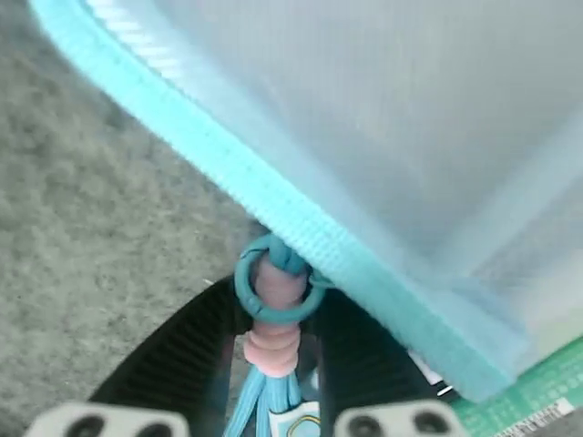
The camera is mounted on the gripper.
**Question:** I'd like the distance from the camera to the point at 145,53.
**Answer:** 8.9 cm

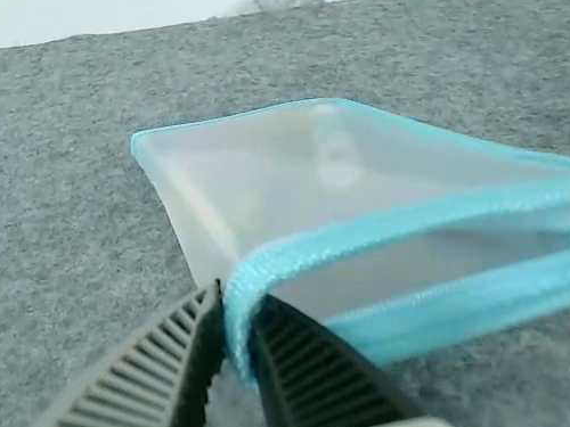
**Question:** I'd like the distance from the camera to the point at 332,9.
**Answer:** 42.4 cm

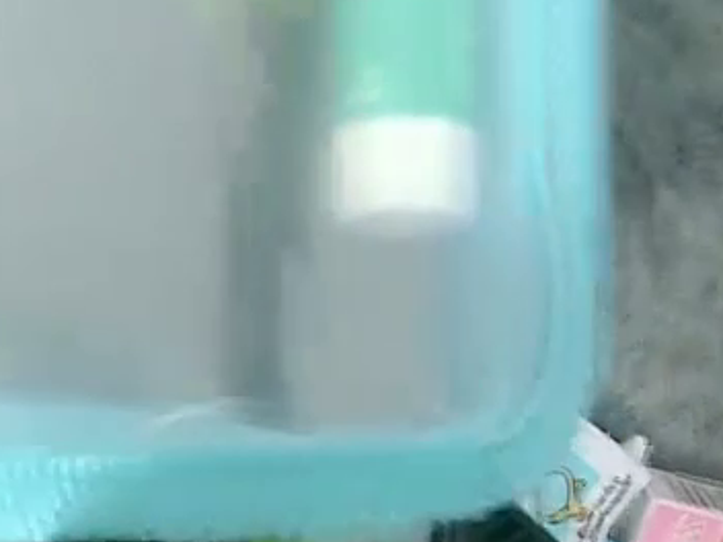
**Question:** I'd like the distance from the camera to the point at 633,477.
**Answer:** 21.3 cm

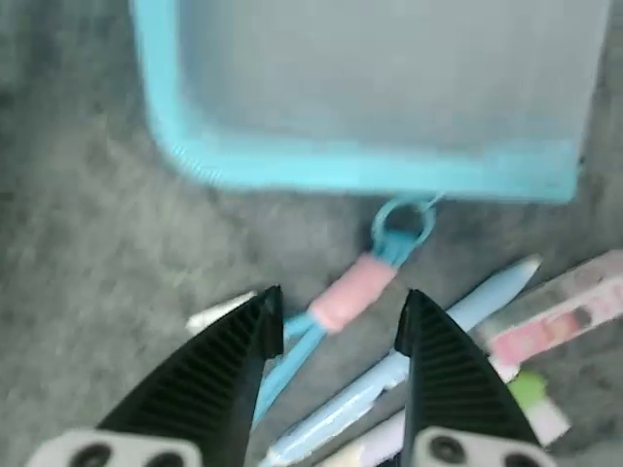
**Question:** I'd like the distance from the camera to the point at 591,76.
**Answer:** 14.6 cm

